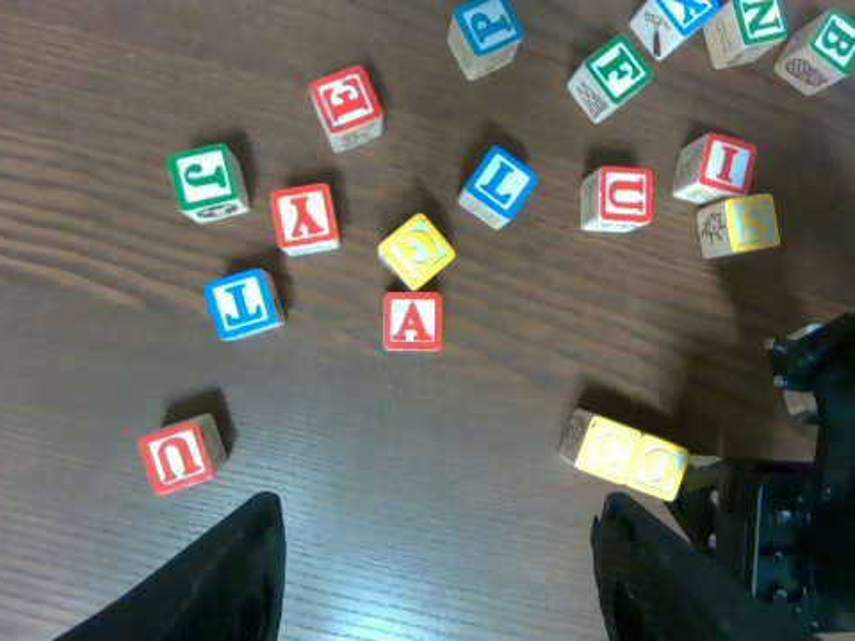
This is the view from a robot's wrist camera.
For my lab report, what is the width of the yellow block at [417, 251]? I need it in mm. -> Roughly 32 mm.
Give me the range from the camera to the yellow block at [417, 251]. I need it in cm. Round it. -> 30 cm from the camera.
